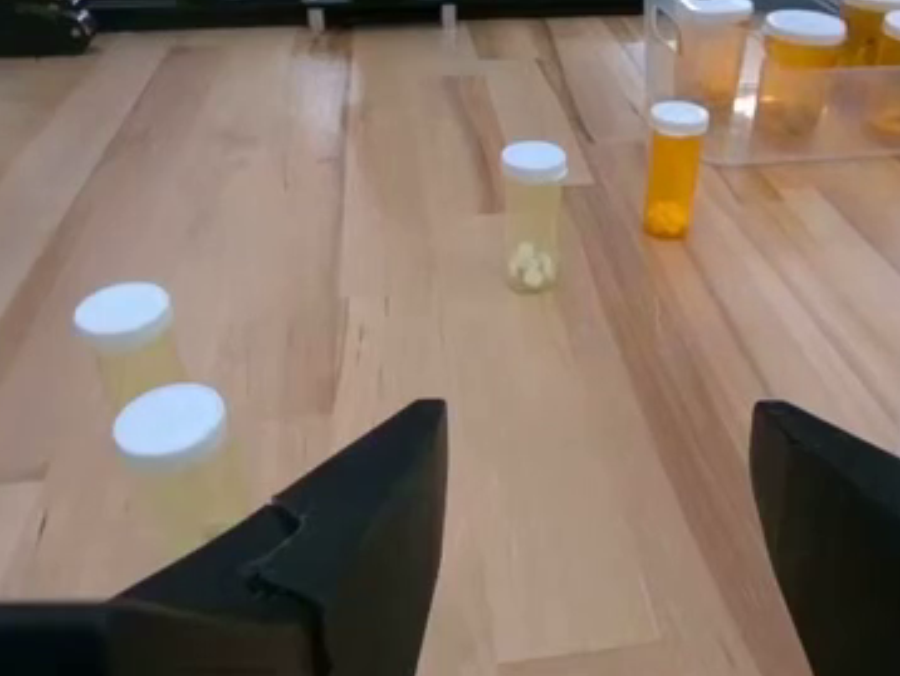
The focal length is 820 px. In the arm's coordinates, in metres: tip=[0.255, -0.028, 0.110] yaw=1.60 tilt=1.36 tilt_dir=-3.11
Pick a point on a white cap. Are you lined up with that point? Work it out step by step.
White cap: at (172, 420)
Going straight down, the gripper lands: below the picture
Gap right in the picture ≈ -0.102 m
Gap up in the picture ≈ 0.073 m
Picture right, in the arm's axes = (cos(yaw), sin(yaw)) = (cos(1.60), sin(1.60)) = (-0.029, 1.000)
Picture up, in the arm's axes = (-sin(yaw), cos(yaw)) = (-1.000, -0.029)
Move = gap right · picture right + gap up · picture up = -0.102 · (-0.029, 1.000) + 0.073 · (-1.000, -0.029) = (-0.070, -0.104) m
Target = tip + move = (0.255, -0.028) + (-0.070, -0.104) = (0.185, -0.132) m
Distance to move = √((-0.070)² + (-0.104)²) = 0.125 m
Lined up (within 0.02 m)? 0.125 ≥ 0.02, so no
